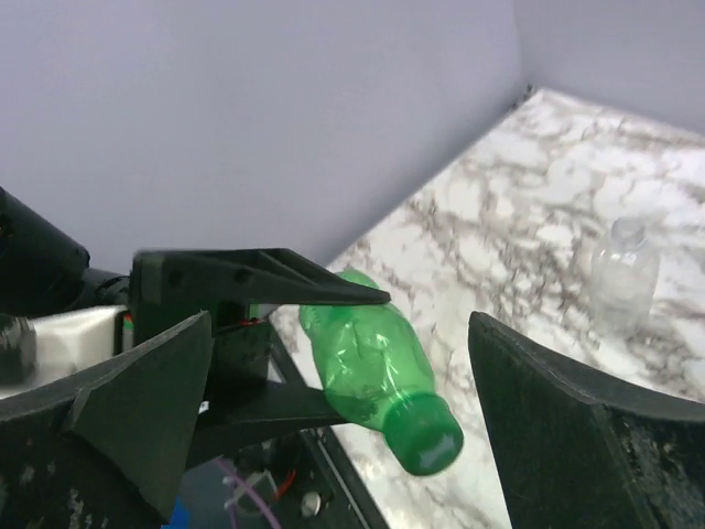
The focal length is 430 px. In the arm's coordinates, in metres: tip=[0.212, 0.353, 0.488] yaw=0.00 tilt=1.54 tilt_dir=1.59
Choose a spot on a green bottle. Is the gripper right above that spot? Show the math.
Green bottle: pixel (372, 366)
Where the gripper would land: (395, 385)
Offset right in the picture ≈ -0.010 m
Offset up in the picture ≈ 0.011 m
Picture right, in the arm's axes = (cos(yaw), sin(yaw)) = (cos(0.00), sin(0.00)) = (1.000, 0.000)
Picture up, in the arm's axes = (-sin(yaw), cos(yaw)) = (0.000, 1.000)
Move = offset right × picture right + offset up × picture up = -0.010 × (1.000, 0.000) + 0.011 × (0.000, 1.000) = (-0.010, 0.011) m
Goal = tip + move = (0.212, 0.353) + (-0.010, 0.011) = (0.202, 0.364) m
Distance to move = √((-0.010)² + 0.011²) = 0.015 m
Lined up (within 0.02 m)? 0.015 < 0.02, so yes
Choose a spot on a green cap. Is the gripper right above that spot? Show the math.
Green cap: pixel (422, 432)
Where the gripper would land: (395, 385)
Offset right in the picture ≈ 0.011 m
Offset up in the picture ≈ -0.023 m
Picture right, in the arm's axes = (cos(yaw), sin(yaw)) = (cos(0.00), sin(0.00)) = (1.000, 0.000)
Picture up, in the arm's axes = (-sin(yaw), cos(yaw)) = (0.000, 1.000)
Move = offset right × picture right + offset up × picture up = 0.011 × (1.000, 0.000) + (-0.023) × (0.000, 1.000) = (0.011, -0.023) m
Goal = tip + move = (0.212, 0.353) + (0.011, -0.023) = (0.223, 0.330) m
Distance to move = √(0.011² + (-0.023)²) = 0.025 m
Lined up (within 0.02 m)? 0.025 ≥ 0.02, so no
